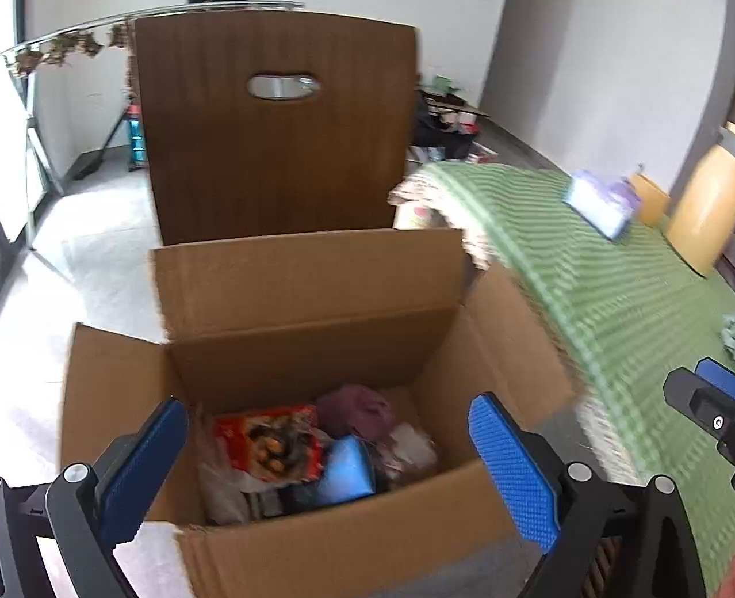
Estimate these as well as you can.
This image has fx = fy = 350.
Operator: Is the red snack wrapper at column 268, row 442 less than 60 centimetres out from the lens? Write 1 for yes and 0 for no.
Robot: 1
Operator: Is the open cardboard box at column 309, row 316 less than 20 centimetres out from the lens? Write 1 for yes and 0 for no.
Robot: 0
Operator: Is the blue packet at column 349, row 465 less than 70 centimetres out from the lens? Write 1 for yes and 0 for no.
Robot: 1
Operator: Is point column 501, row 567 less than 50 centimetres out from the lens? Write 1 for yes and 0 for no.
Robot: 0
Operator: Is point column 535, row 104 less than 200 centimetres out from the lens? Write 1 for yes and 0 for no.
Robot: 0
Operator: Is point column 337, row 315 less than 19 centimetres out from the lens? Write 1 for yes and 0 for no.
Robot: 0
